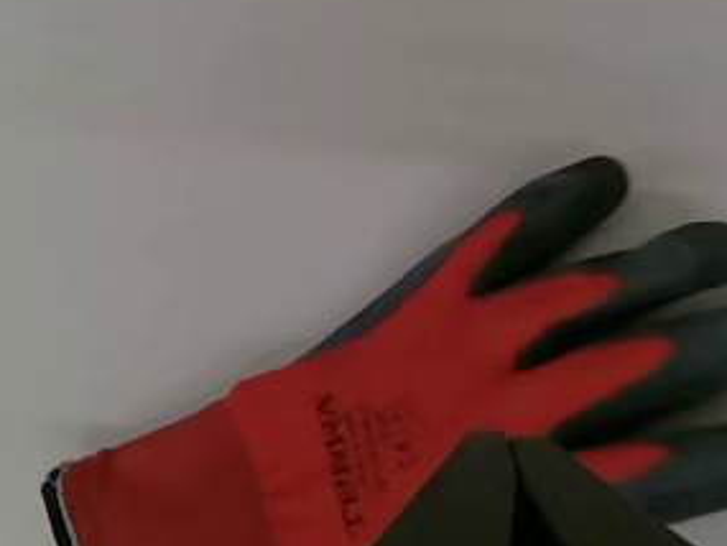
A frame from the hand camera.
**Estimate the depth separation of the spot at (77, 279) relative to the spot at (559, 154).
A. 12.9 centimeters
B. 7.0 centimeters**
B.

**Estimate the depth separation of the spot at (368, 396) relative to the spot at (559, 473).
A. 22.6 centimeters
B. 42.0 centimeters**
A.

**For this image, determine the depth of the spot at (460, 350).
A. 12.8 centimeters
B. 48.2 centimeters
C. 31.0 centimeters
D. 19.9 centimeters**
C.

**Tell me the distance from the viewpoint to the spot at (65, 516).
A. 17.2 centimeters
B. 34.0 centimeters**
B.

